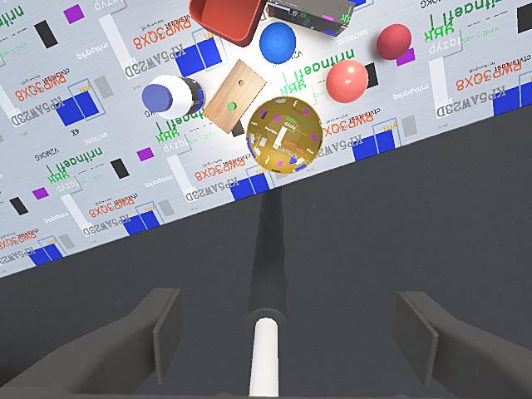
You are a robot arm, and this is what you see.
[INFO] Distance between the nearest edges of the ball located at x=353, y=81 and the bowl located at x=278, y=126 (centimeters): 3 cm
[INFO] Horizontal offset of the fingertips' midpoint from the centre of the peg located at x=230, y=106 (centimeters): 9 cm
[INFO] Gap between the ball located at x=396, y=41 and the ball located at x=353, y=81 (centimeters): 3 cm
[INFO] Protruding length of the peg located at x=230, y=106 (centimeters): 2 cm
